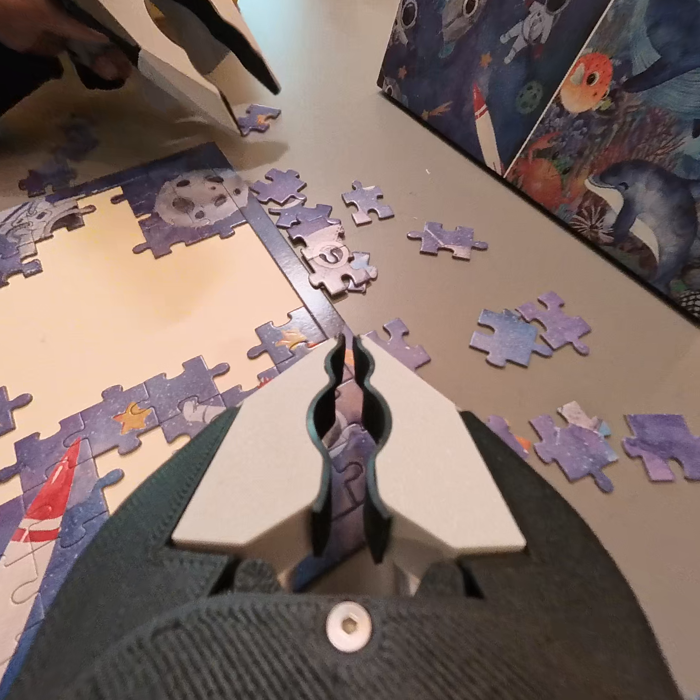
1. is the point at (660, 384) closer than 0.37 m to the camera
yes
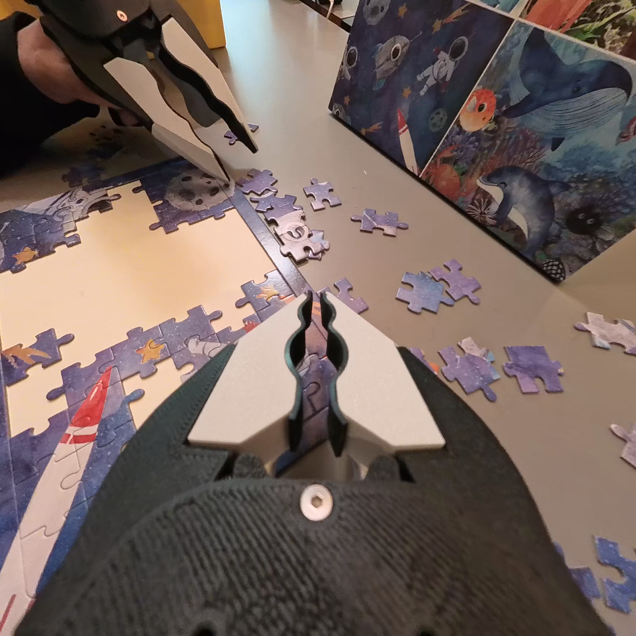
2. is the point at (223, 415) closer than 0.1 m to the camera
yes
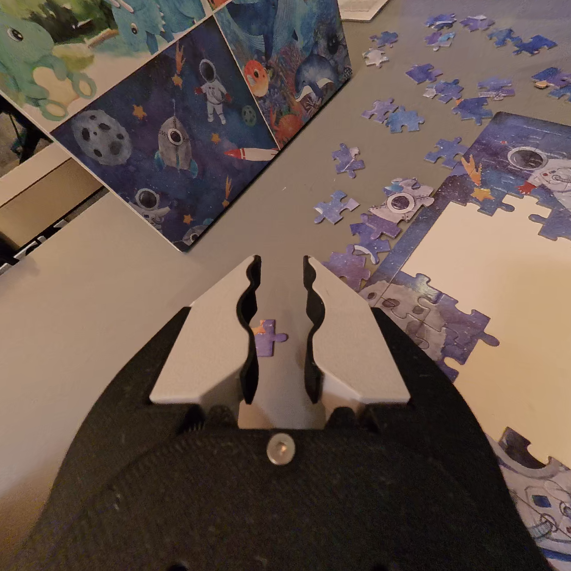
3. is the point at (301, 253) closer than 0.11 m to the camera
no
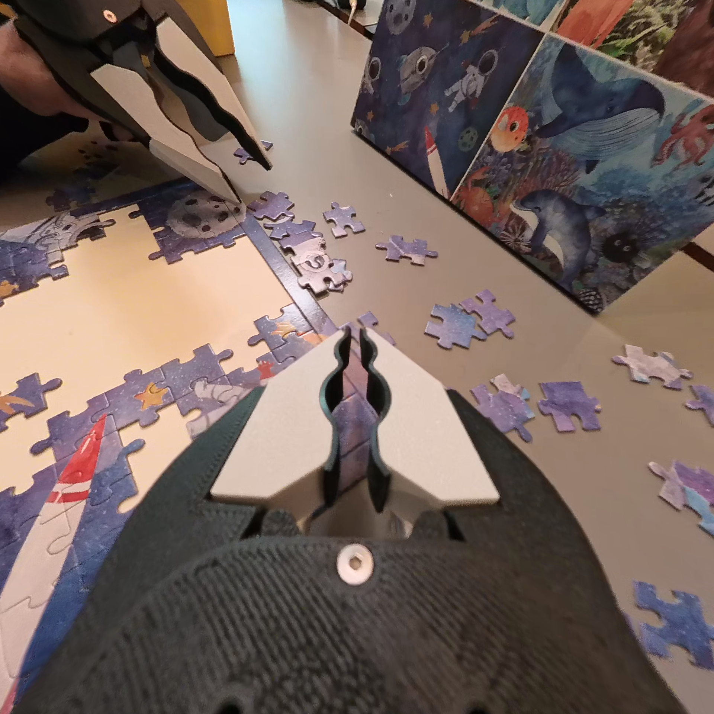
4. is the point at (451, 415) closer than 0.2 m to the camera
yes
